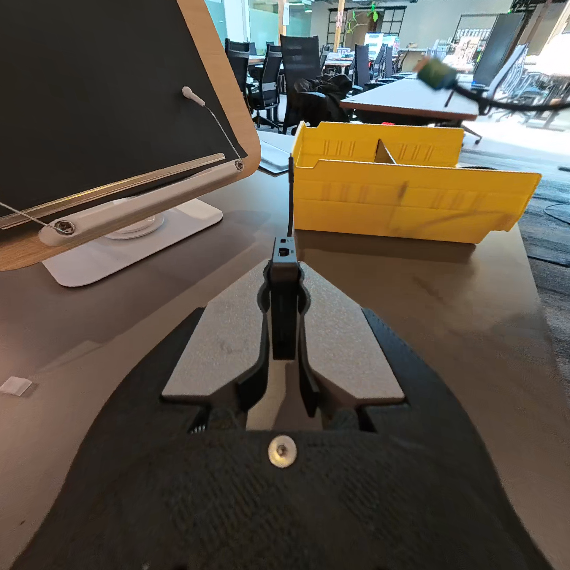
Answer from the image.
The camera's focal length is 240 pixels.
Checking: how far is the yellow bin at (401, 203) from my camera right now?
It's roughly 30.5 centimetres from the lens.
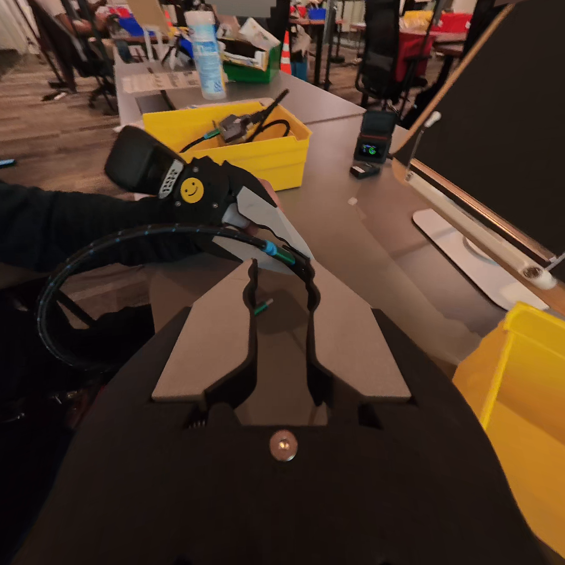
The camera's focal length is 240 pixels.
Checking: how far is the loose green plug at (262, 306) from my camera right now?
It's roughly 30.5 centimetres from the lens.
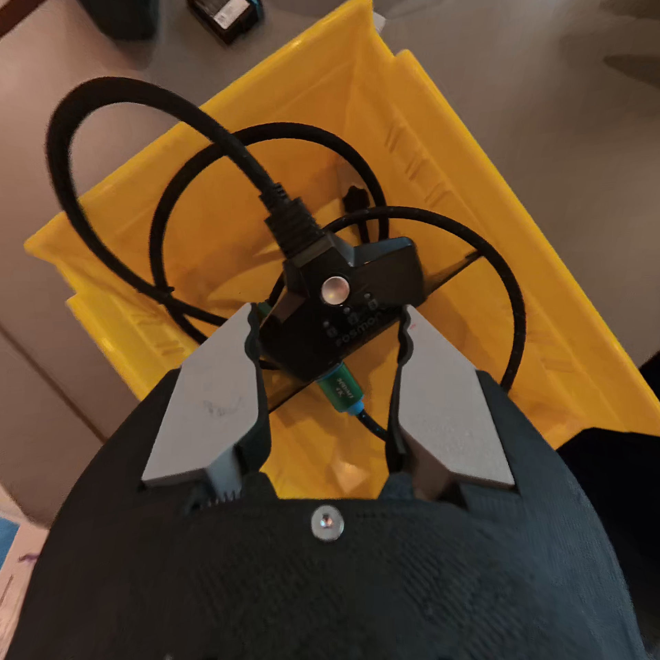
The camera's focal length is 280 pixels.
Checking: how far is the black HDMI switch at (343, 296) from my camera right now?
It's roughly 13.8 centimetres from the lens.
